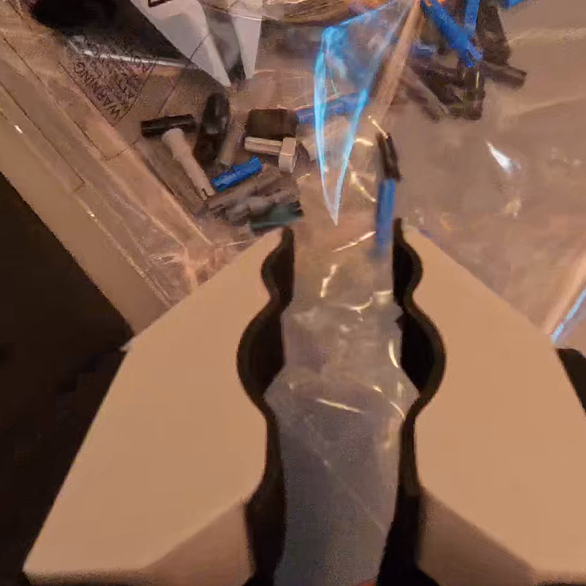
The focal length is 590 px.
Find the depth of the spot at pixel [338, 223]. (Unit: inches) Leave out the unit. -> 7.2
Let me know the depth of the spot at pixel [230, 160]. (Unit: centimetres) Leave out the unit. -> 18.7
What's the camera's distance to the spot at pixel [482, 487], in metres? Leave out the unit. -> 0.070
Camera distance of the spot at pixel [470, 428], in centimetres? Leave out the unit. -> 7.8
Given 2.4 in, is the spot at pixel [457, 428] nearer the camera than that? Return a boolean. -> false
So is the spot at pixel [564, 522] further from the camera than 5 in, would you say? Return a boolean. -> false
